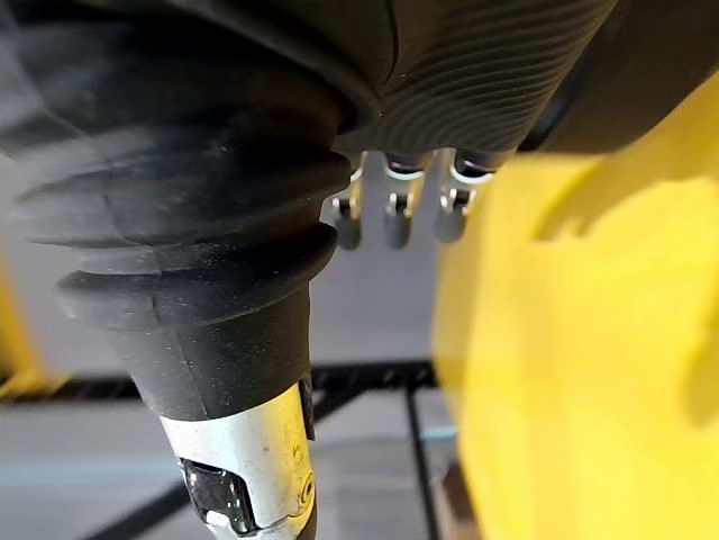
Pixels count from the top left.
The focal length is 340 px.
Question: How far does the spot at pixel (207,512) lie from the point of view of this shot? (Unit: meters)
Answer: 0.087 metres

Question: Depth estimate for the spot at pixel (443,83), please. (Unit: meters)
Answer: 0.077 metres

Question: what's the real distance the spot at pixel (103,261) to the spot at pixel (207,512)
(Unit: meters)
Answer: 0.068 metres

